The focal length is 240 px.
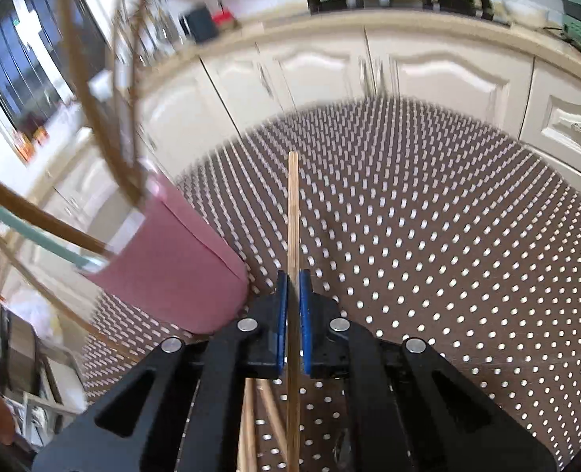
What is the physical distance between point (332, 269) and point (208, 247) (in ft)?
0.279

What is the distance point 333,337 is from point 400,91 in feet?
2.058

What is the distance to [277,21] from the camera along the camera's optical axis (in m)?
0.609

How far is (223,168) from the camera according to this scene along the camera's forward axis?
0.282 meters

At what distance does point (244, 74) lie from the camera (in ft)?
2.574

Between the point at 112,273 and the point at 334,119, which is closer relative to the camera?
the point at 112,273

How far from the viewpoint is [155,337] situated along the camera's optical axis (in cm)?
17.8

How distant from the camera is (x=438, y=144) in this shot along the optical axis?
198mm

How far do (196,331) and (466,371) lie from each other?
0.181 metres

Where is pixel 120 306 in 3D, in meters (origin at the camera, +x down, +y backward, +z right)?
(0.080, -0.209, -0.181)

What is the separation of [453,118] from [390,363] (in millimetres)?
275

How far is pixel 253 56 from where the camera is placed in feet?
2.210

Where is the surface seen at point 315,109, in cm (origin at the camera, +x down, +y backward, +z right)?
(-17.0, -29.8, 3.4)

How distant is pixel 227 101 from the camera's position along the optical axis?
3.301ft

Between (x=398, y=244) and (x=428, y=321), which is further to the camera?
(x=398, y=244)

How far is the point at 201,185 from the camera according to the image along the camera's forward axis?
0.277 meters

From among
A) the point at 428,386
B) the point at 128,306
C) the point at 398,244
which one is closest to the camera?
the point at 428,386

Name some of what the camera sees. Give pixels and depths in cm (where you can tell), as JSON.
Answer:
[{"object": "pink cup", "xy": [173, 265], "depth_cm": 11.2}, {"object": "dark utensil", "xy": [343, 451]}, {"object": "dotted tablecloth", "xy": [450, 249], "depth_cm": 14.5}]
